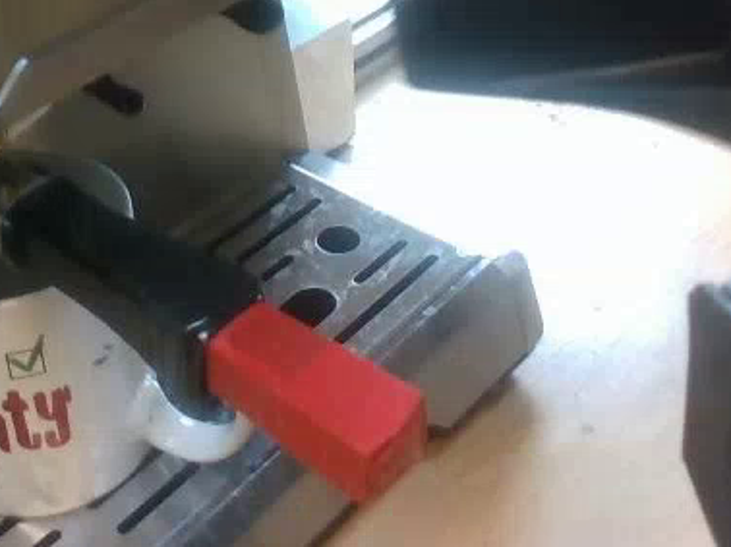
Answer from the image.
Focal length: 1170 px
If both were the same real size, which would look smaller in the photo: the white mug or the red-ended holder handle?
the white mug

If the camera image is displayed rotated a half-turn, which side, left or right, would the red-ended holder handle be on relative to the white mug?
left

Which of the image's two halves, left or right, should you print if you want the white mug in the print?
left

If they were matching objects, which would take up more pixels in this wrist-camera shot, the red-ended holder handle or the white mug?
the red-ended holder handle

